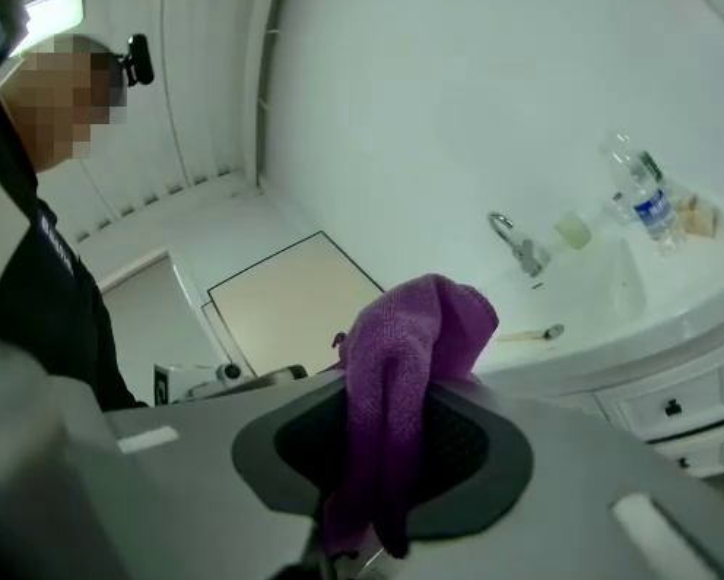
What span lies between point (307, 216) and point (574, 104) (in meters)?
1.74

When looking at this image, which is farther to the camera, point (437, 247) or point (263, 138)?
point (263, 138)

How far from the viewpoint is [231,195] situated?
75.72 inches

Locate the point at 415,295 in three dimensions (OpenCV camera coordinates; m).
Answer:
(0.024, 0.003, 0.098)

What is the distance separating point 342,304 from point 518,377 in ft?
3.70

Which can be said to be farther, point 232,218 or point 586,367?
point 232,218

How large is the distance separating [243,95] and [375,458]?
206.3 cm

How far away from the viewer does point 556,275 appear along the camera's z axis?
528 millimetres

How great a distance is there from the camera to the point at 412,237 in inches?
40.64

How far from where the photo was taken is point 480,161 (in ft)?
1.98

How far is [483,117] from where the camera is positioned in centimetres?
51.2

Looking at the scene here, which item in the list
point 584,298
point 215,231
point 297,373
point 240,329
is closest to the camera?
point 297,373

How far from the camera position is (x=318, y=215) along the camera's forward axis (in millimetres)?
1574

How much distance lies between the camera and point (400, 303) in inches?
3.84

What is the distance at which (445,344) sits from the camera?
0.328 feet

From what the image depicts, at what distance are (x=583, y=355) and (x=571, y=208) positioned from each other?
509 mm

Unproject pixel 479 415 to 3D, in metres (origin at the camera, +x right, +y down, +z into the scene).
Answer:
(0.037, 0.043, 0.063)

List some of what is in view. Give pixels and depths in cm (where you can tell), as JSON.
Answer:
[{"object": "cabinet", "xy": [673, 398]}, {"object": "cloth", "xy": [405, 389], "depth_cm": 8.4}]
